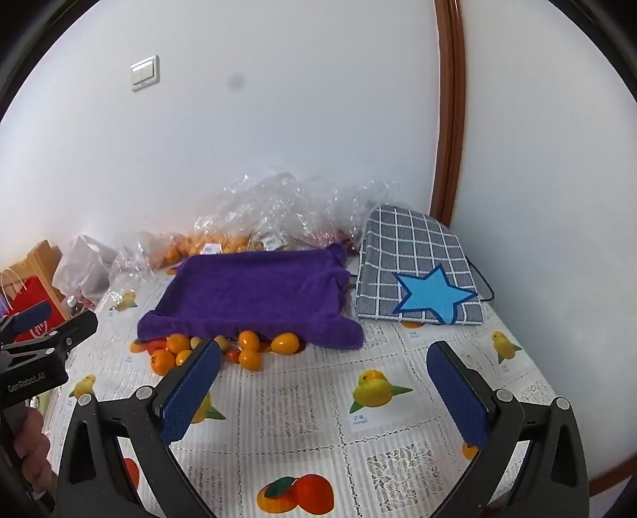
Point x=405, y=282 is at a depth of 18 inches.
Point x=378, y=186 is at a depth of 21 inches.
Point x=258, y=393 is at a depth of 11 inches.
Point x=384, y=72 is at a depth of 18 inches.
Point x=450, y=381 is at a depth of 3 inches.
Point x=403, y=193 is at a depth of 26 inches.
